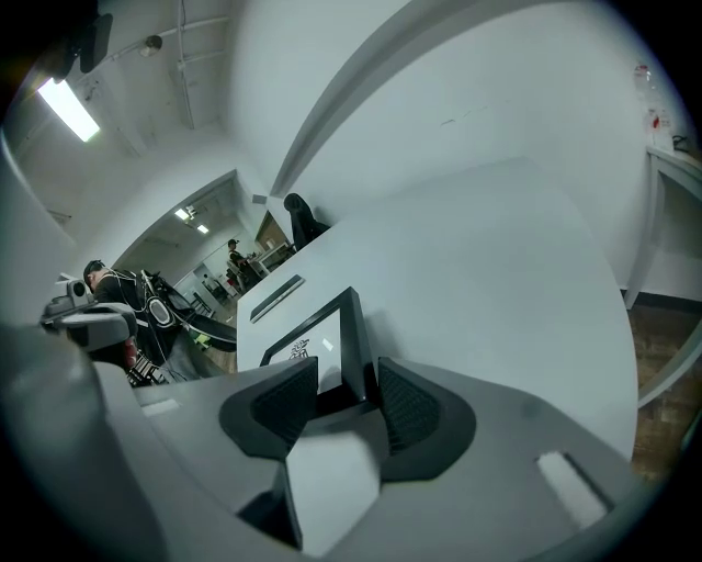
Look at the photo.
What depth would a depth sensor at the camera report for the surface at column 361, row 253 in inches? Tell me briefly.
It's about 14.1 in away.

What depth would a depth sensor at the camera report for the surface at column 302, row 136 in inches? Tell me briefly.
It's about 43.5 in away.

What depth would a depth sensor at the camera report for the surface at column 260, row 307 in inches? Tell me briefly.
It's about 15.6 in away.

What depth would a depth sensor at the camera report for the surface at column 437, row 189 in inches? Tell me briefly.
It's about 20.3 in away.

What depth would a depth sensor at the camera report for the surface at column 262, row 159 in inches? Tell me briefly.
It's about 66.1 in away.

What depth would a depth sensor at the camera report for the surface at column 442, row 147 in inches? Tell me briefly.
It's about 25.4 in away.

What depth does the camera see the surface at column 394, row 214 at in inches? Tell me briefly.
The depth is 19.6 in.

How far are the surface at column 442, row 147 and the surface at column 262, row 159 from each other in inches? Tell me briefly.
About 81.0 in apart.

